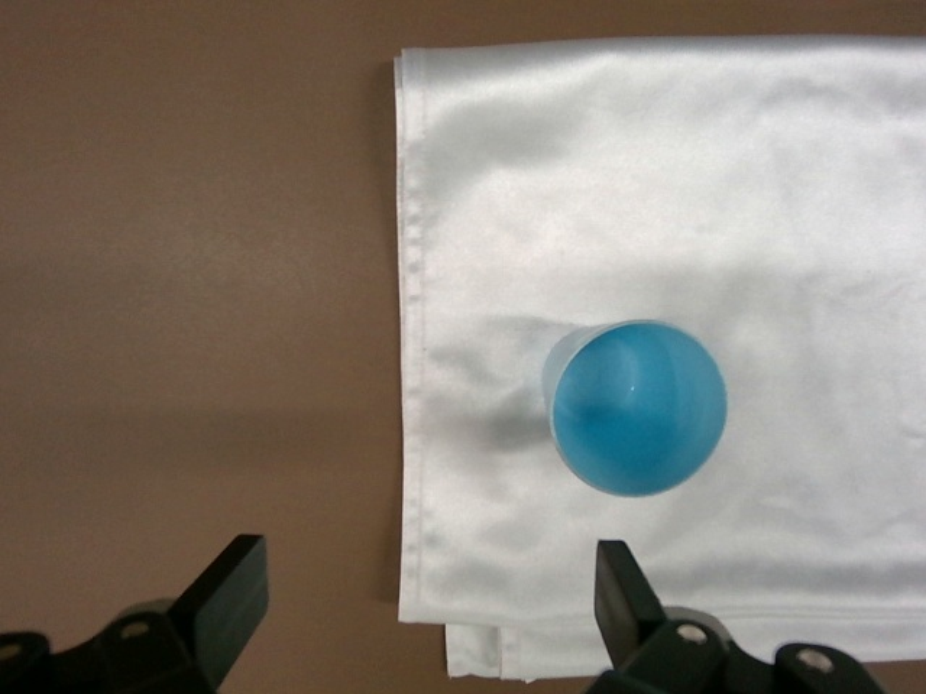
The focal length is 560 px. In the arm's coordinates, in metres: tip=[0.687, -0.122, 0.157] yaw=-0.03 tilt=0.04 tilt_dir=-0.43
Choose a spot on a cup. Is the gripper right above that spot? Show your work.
Cup: pixel (638, 409)
Where the gripper would land: (440, 434)
Offset right in the image ≈ 0.111 m
Offset up in the image ≈ 0.014 m
Image right, in the arm's axes = (cos(yaw), sin(yaw)) = (cos(-0.03), sin(-0.03)) = (1.000, -0.030)
Image up, in the arm's axes = (-sin(yaw), cos(yaw)) = (0.030, 1.000)
Move = offset right × image right + offset up × image up = 0.111 × (1.000, -0.030) + 0.014 × (0.030, 1.000) = (0.111, 0.011) m
New position = tip + move = (0.687, -0.122) + (0.111, 0.011) = (0.798, -0.111) m
Distance to move = √(0.111² + 0.011²) = 0.112 m
Lined up (within 0.02 m)? 0.112 ≥ 0.02, so no
